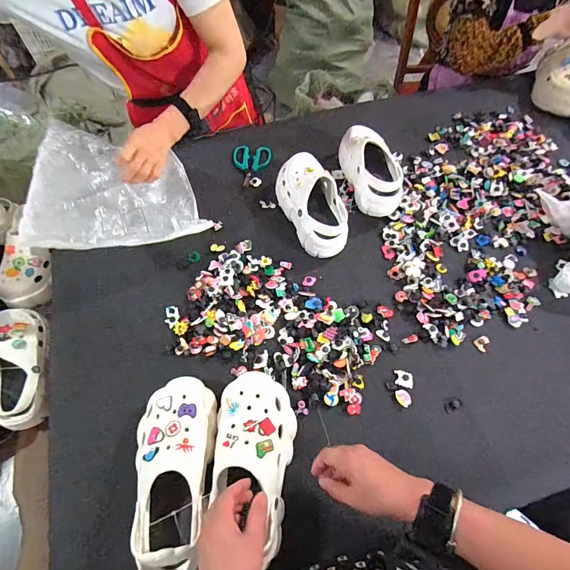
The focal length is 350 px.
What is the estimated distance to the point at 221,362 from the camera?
2.108 feet

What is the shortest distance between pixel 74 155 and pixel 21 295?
0.335 meters

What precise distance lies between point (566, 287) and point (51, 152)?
1024 mm

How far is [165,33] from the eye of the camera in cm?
61.6

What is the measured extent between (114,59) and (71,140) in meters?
0.173

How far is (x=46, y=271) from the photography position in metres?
0.792

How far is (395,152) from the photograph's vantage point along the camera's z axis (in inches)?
34.39

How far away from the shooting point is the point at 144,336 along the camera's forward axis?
666 mm

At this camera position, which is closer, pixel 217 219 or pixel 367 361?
pixel 367 361

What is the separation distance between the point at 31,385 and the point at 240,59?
73.7 cm

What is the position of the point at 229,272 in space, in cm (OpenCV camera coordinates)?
(-11.3, -2.5, 70.5)

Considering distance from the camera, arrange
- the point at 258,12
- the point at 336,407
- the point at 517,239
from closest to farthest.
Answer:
the point at 336,407 < the point at 517,239 < the point at 258,12

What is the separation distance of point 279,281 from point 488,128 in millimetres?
725

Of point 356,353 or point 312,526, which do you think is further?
point 356,353

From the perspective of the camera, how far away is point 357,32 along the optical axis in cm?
182.7

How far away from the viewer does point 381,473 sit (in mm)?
424

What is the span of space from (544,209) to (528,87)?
0.530m

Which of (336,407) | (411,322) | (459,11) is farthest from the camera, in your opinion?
(459,11)

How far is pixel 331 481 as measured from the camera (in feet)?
1.519

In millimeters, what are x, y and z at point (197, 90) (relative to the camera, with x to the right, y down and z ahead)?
(-165, -364, 653)

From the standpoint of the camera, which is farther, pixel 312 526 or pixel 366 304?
pixel 366 304

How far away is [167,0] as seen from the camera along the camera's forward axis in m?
0.589

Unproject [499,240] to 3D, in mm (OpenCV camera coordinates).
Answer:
(473, -98, 766)
